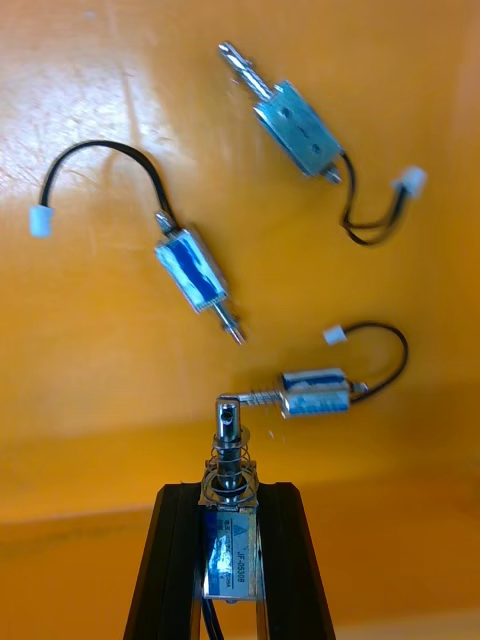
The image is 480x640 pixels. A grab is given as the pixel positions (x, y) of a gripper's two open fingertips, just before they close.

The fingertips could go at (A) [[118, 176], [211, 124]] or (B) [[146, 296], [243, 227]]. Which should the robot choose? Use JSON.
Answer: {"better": "B", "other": "misses"}

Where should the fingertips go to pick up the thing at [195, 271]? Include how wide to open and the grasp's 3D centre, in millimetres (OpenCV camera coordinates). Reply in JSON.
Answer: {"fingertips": [[147, 278], [229, 230]], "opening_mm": 39, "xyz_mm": [-17, -22, 157]}

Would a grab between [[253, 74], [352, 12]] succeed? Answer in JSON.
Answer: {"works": false, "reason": "slips"}

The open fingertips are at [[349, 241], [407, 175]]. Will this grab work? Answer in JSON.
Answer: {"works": false, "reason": "misses"}

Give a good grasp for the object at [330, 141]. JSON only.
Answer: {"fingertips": [[263, 177], [340, 102]]}

